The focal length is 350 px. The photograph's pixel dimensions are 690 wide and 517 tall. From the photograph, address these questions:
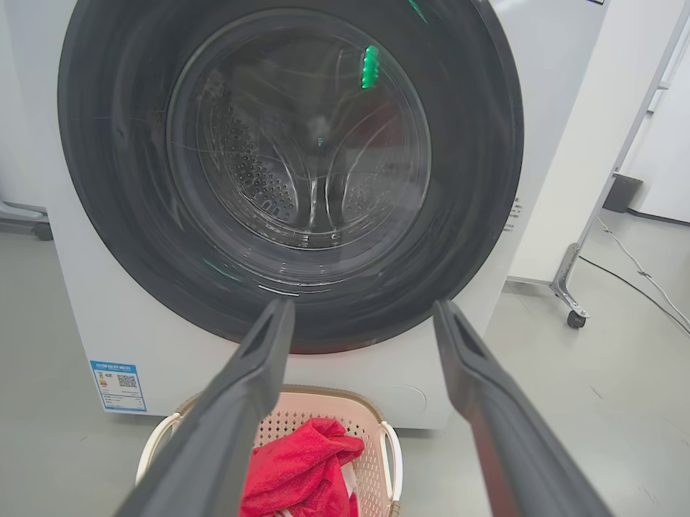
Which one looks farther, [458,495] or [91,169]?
[458,495]

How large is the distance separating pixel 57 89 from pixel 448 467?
0.74m

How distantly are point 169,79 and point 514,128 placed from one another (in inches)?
12.71

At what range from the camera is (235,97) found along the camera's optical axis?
371 mm

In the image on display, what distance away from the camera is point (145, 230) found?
14.92 inches

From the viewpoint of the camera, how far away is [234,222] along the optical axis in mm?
441

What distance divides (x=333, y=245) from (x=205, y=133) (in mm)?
188

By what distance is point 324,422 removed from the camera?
0.48 m

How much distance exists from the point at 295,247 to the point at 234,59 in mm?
212

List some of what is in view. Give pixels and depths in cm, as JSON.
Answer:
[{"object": "steel drum", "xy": [268, 187], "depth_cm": 42.7}]

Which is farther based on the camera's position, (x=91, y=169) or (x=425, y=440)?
(x=425, y=440)

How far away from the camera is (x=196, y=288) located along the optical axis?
1.357ft

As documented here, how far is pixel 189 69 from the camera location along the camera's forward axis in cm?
33.8

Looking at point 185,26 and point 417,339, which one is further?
point 417,339

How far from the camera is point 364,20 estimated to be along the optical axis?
0.32 metres

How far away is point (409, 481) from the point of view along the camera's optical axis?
564 mm

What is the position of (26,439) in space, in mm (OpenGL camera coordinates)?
(-441, -251, -483)

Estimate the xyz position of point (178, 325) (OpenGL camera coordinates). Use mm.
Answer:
(-215, -88, -466)
